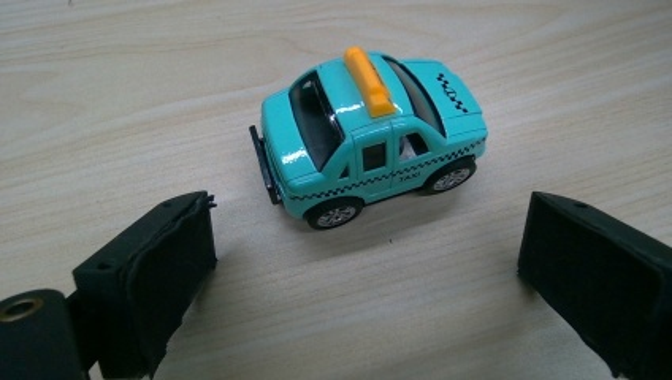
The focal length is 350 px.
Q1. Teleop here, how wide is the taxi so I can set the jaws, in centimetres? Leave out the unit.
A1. 3.7

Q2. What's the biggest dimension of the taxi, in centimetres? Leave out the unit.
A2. 6.4

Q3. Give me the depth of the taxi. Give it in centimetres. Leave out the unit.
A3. 8.3

